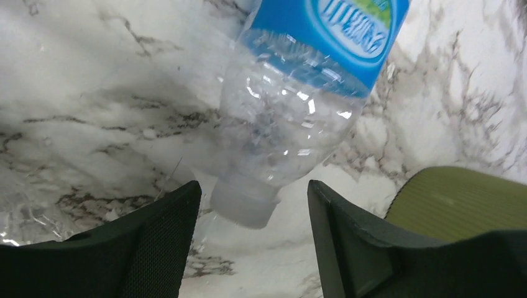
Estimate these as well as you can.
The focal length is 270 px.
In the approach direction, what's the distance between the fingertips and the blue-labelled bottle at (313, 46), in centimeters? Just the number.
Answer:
1.0
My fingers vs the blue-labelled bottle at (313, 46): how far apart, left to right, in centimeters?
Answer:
2.5 right
